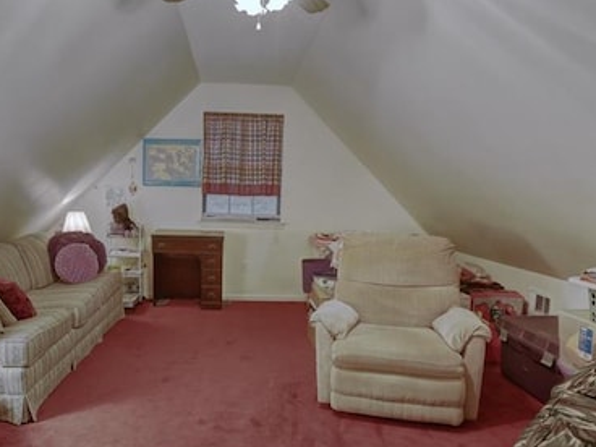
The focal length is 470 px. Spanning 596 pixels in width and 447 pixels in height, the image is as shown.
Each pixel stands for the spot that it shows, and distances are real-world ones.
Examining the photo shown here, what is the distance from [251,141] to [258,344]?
239cm

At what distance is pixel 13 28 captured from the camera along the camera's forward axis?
1.94 m

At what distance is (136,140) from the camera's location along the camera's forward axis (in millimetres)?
5043

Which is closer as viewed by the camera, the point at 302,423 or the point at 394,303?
the point at 302,423

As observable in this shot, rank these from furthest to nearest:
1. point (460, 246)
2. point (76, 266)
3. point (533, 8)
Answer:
point (460, 246) → point (76, 266) → point (533, 8)

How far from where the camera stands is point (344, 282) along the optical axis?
3.31m

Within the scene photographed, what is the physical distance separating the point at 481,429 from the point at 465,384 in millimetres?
269

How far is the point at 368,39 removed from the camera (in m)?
3.00

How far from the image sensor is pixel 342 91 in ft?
13.5

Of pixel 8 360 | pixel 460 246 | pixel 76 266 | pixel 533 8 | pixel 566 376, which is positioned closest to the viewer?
pixel 533 8

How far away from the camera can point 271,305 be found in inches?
208

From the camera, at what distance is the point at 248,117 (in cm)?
530

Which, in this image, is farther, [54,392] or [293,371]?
[293,371]

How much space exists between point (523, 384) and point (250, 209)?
3208 millimetres

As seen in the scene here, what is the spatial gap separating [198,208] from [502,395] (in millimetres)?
3472

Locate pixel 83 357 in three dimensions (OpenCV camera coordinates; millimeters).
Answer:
(-1618, 1007, 3365)

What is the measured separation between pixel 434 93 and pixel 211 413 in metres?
2.28

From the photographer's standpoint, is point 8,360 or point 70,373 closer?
point 8,360

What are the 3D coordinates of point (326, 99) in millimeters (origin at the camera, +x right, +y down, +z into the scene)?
(248, -1186, 4675)

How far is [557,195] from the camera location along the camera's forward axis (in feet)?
9.25

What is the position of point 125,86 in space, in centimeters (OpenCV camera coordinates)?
(-134, -106, 357)

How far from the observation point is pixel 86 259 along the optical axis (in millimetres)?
4019

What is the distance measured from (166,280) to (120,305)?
0.83 meters
